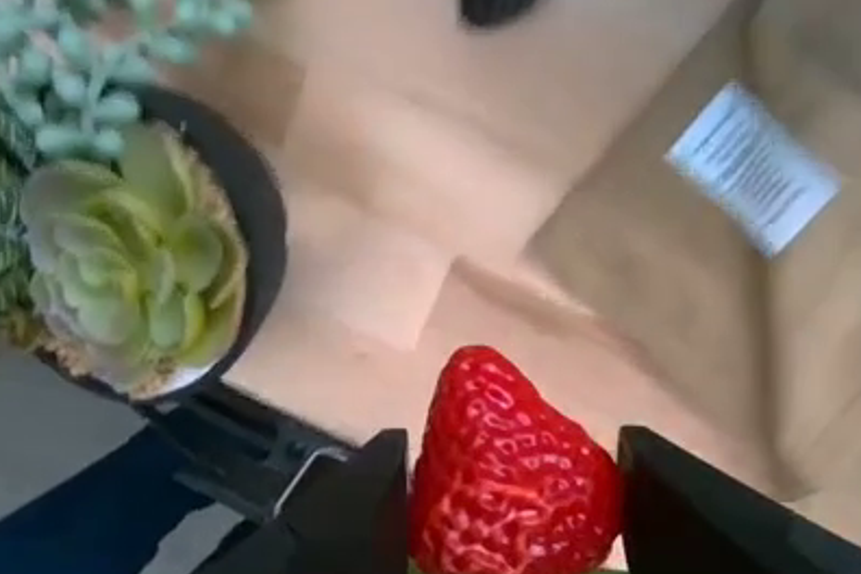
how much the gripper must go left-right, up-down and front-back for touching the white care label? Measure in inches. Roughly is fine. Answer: In the tool frame, the white care label is offset from the fingertips by 3 inches right, 1 inch up and 5 inches forward.
